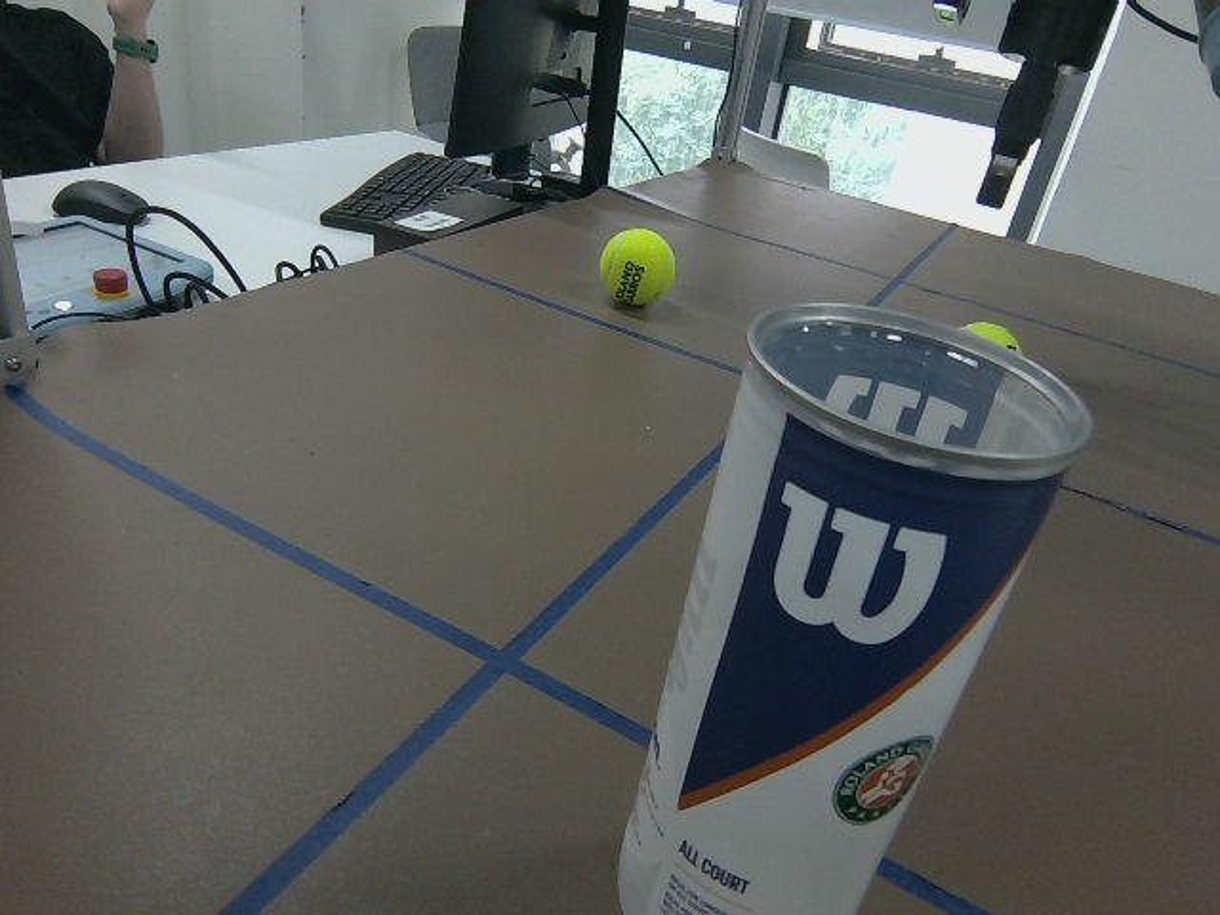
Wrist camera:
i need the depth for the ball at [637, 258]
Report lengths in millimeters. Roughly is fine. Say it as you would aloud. Seven hundred eighty-six millimetres
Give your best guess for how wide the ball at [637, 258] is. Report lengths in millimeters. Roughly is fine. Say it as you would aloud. Sixty-five millimetres
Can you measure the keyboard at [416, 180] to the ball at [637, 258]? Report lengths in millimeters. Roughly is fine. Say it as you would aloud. Seven hundred thirty-six millimetres
